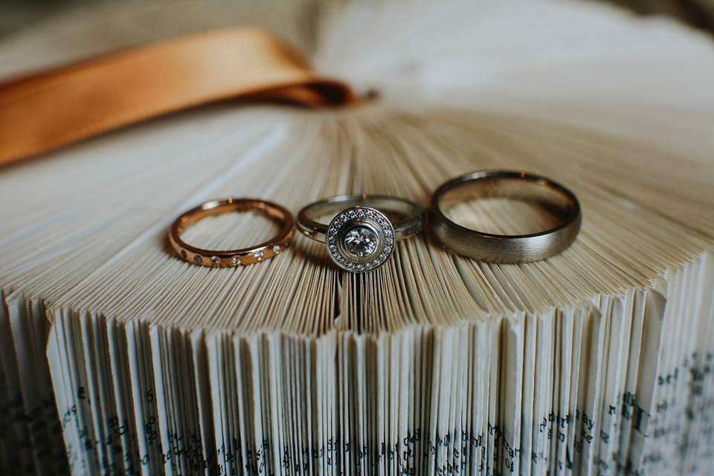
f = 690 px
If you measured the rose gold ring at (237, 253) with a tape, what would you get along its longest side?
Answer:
about 1.9 centimetres
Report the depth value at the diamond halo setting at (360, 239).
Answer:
about 9.6 centimetres
